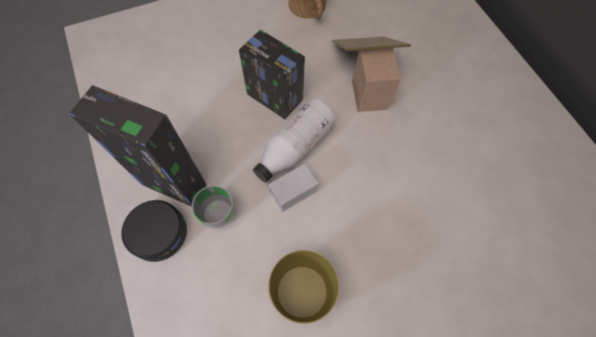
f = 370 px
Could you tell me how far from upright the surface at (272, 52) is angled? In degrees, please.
90

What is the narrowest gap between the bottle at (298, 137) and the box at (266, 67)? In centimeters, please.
2

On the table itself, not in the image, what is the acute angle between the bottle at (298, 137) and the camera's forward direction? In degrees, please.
39

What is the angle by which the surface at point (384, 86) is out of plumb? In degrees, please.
0

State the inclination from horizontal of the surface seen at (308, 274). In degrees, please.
0

